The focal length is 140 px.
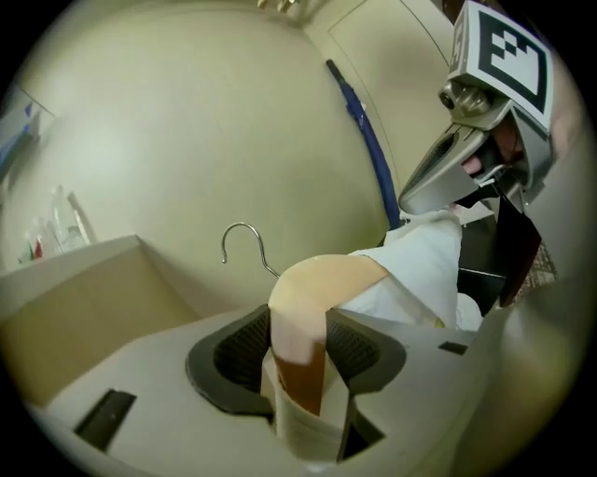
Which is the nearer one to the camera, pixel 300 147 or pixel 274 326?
pixel 274 326

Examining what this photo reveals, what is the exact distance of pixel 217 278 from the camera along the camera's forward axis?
1.025 ft

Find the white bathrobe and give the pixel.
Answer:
(410, 269)

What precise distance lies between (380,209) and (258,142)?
1.991 ft

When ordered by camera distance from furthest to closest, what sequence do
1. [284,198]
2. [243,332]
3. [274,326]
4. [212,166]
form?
[284,198] > [212,166] > [274,326] > [243,332]

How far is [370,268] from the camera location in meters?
0.12

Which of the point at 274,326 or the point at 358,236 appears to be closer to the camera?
the point at 274,326

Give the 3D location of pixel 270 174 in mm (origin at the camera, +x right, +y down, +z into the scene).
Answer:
(-72, -166, 355)

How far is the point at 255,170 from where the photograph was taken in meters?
0.33

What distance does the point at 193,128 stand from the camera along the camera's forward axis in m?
0.24

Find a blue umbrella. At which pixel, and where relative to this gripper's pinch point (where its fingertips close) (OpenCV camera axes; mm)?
(376, 153), offset (326, -406, 385)

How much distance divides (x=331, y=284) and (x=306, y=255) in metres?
0.33

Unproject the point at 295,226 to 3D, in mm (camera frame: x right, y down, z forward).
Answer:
(-5, -29, 410)

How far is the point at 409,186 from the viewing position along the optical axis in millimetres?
115

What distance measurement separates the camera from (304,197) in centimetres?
41.6

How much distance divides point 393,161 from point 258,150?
598 mm

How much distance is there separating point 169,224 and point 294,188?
1.085ft

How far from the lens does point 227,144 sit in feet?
0.95

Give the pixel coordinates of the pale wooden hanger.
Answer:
(315, 287)

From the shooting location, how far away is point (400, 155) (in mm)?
493
